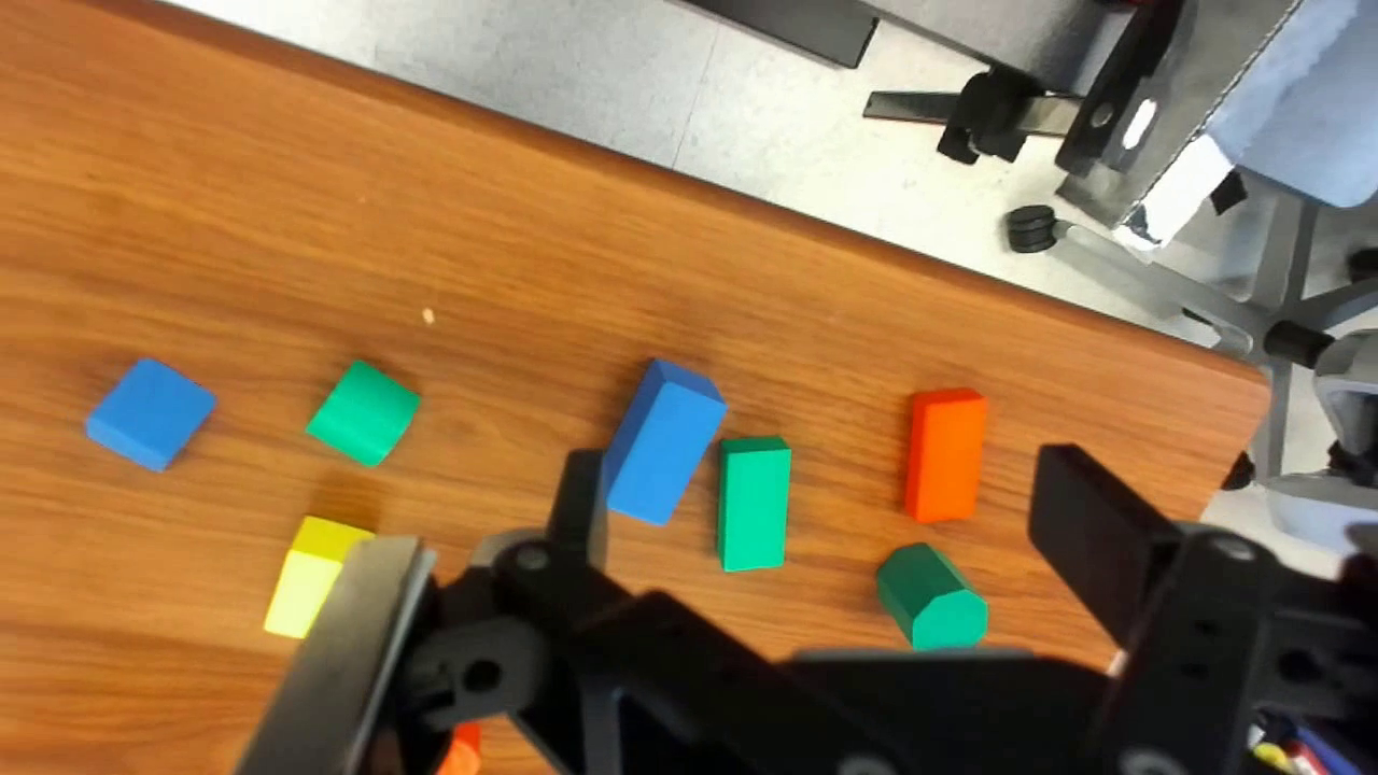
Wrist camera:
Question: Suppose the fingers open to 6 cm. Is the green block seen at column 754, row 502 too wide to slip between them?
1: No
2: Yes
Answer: 1

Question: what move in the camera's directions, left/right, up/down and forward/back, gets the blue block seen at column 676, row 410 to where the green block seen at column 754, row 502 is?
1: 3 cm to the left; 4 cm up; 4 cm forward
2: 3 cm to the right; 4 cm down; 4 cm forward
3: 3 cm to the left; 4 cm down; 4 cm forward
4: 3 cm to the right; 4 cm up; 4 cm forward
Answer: 2

